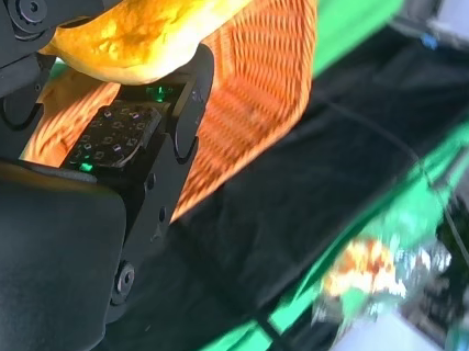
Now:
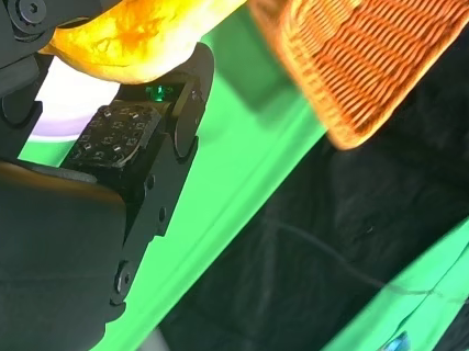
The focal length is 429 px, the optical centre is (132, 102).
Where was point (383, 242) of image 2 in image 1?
[153, 344]
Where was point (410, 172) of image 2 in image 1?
[195, 281]
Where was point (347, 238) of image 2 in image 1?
[124, 333]
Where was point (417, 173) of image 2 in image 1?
[200, 284]
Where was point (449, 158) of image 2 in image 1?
[229, 276]
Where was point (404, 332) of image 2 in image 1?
out of view
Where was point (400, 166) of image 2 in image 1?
[189, 273]
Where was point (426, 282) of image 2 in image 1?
out of view
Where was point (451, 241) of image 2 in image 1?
out of view
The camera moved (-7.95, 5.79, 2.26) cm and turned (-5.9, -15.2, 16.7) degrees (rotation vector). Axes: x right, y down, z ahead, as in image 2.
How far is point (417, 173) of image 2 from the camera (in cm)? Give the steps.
Match in image 1: (200, 284)
Lens distortion: too large to triangulate
Depth ≈ 73.7 cm
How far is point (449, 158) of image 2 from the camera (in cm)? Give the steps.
Match in image 1: (229, 276)
Lens distortion: too large to triangulate
Depth ≈ 72.6 cm
